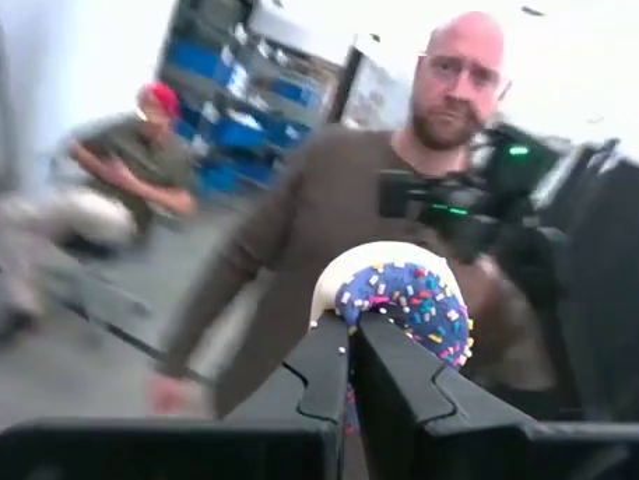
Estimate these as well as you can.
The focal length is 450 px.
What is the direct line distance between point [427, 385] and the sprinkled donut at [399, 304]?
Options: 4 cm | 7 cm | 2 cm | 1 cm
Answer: 4 cm
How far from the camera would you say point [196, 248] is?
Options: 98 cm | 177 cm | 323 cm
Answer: 323 cm
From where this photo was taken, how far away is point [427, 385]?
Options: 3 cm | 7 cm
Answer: 7 cm
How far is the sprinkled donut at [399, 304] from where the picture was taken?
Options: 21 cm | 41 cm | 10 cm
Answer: 10 cm
